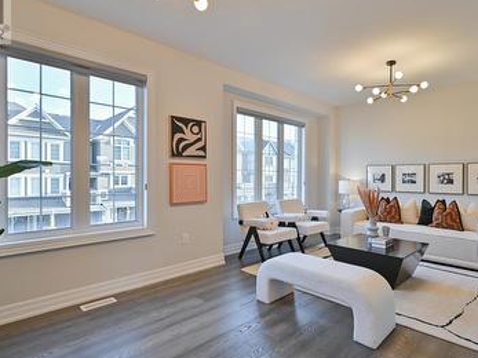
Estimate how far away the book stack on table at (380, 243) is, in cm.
328.0
